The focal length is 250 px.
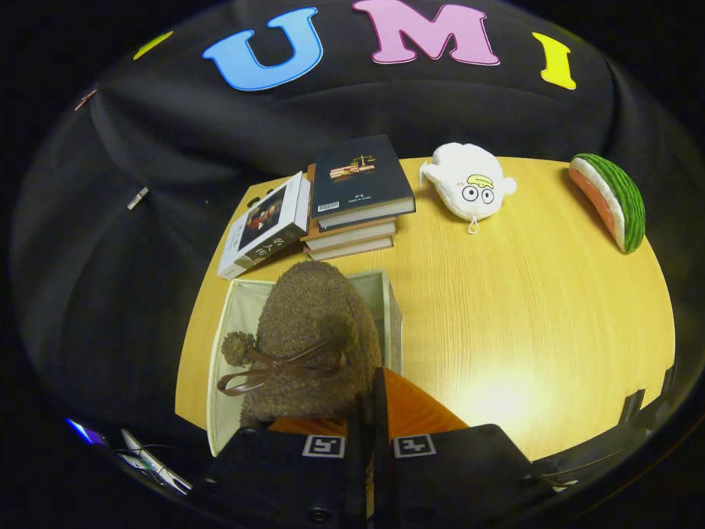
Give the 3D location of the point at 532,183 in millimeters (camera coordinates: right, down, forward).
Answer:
(438, -238, 461)

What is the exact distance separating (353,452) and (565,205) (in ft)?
2.111

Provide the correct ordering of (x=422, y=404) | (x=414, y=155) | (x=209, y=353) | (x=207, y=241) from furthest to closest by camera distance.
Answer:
(x=207, y=241) > (x=414, y=155) > (x=209, y=353) > (x=422, y=404)

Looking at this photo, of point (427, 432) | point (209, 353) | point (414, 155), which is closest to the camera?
point (427, 432)

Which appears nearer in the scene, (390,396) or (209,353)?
(390,396)

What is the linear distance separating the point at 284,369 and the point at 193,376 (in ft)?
1.626

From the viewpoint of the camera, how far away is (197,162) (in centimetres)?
67.4

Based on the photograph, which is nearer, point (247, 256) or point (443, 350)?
point (443, 350)

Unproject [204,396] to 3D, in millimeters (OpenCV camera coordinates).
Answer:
(-319, 308, 375)

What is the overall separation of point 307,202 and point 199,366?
466 mm

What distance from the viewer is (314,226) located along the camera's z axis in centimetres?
43.6

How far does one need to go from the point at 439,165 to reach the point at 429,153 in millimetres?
313

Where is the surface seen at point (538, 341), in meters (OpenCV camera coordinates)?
(0.281, 0.133, 0.281)

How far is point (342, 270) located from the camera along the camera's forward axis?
0.464m

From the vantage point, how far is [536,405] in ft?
0.733

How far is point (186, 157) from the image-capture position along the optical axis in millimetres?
640

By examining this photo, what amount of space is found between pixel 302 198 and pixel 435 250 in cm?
27.6

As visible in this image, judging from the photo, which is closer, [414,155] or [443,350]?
[443,350]

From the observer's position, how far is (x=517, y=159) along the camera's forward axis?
52.4cm

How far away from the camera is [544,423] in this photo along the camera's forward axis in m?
0.198

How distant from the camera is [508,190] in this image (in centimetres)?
39.0

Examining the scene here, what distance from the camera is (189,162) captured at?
659 mm

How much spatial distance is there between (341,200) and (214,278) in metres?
0.414
